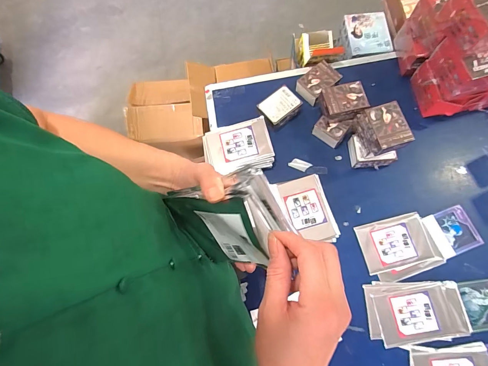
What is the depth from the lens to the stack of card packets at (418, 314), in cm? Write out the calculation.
Edge pixels: (368, 321), (464, 306)
Actual size parallel to the image plane ≈ 20.7 cm
Size in the image = √((464 - 368)² + (321 - 306)²) = 97 px
Focal length ≈ 290 px
Depth = focal length × actual size / size in the image = 290 × 20.7 / 97 = 61.9 cm
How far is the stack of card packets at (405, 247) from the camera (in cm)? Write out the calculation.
Edge pixels: (364, 259), (430, 236)
Actual size parallel to the image plane ≈ 16.1 cm
Size in the image = √((430 - 364)² + (259 - 236)²) = 70 px
Depth = focal length × actual size / size in the image = 290 × 16.1 / 70 = 66.7 cm
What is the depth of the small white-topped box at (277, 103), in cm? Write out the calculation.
Edge pixels: (266, 117), (295, 95)
Actual size parallel to the image plane ≈ 9.4 cm
Size in the image = √((295 - 266)² + (117 - 95)²) = 36 px
Depth = focal length × actual size / size in the image = 290 × 9.4 / 36 = 75.7 cm
